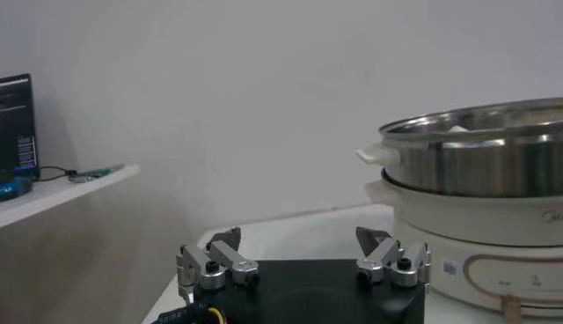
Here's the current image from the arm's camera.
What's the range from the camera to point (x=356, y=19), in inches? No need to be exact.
The depth is 26 in.
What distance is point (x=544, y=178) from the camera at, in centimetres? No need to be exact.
Maybe 28 cm.
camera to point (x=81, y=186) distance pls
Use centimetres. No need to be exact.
Around 48 cm.
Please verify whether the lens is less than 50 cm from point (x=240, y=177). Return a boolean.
False
